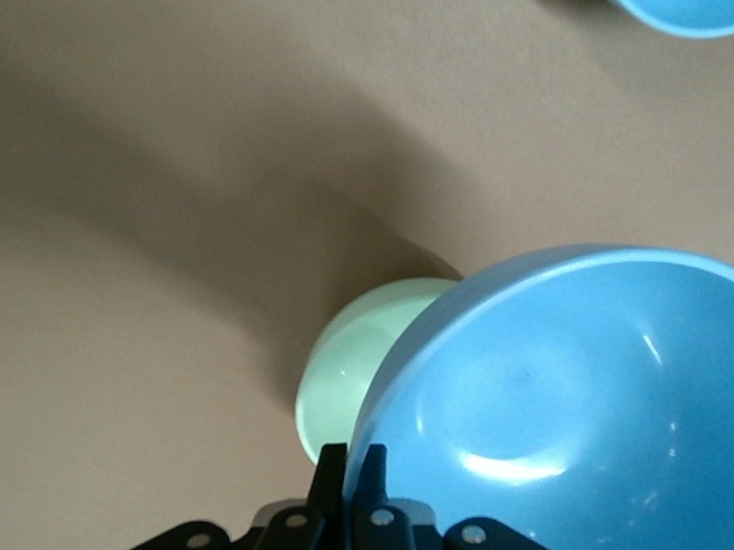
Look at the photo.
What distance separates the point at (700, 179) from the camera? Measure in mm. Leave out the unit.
312
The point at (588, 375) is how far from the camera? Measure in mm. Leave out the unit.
181
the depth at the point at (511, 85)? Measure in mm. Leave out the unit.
271
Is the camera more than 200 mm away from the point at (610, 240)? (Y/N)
Y
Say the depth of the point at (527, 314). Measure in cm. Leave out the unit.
16.9
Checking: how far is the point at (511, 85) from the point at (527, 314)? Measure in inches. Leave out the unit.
5.9
